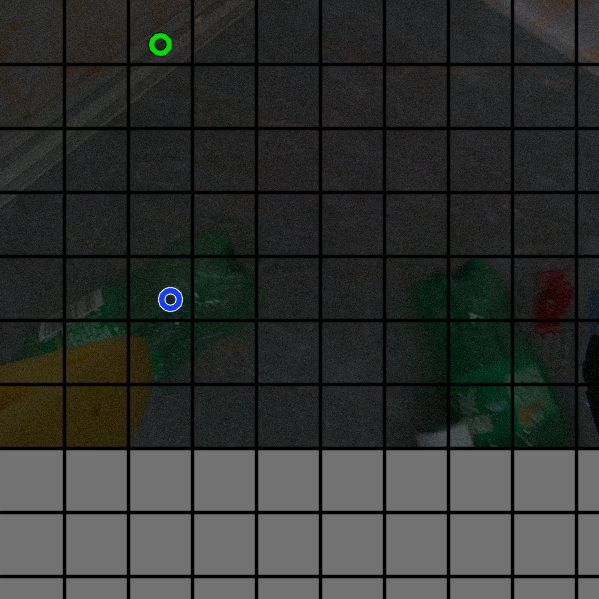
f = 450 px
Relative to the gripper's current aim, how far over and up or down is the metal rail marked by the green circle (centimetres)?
Left 18 cm; up 2 cm.
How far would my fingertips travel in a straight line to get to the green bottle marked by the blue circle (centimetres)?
Roughly 16 cm.
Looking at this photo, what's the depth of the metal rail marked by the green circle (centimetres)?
Roughly 38 cm.
